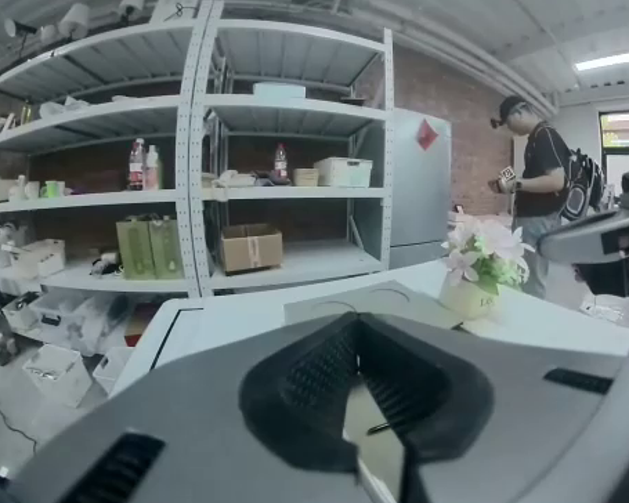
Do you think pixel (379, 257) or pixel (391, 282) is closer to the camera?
pixel (391, 282)
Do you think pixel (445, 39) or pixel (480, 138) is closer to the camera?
pixel (445, 39)
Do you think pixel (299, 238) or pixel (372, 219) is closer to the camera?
pixel (372, 219)
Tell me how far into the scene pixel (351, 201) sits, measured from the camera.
1.6 metres
